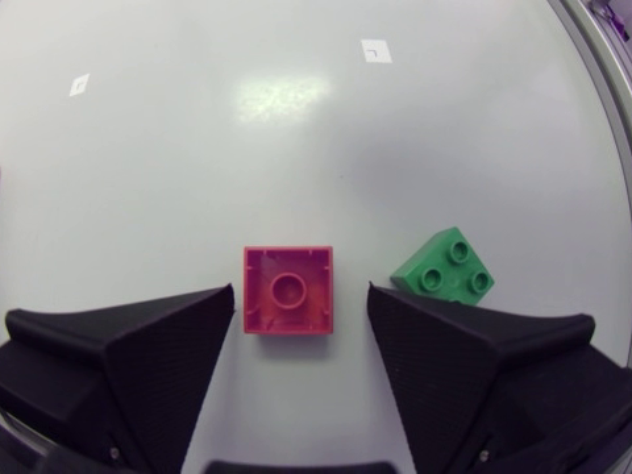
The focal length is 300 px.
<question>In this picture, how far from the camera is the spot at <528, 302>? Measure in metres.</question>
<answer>Looks like 0.129 metres.</answer>
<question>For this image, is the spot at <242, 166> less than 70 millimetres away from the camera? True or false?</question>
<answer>false</answer>
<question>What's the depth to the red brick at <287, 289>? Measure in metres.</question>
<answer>About 0.108 metres.</answer>
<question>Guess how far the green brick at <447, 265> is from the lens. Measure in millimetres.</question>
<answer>110 millimetres from the camera.</answer>
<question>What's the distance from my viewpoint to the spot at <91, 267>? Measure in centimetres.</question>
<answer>Depth: 12.2 centimetres.</answer>
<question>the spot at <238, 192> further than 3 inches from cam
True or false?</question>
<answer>true</answer>
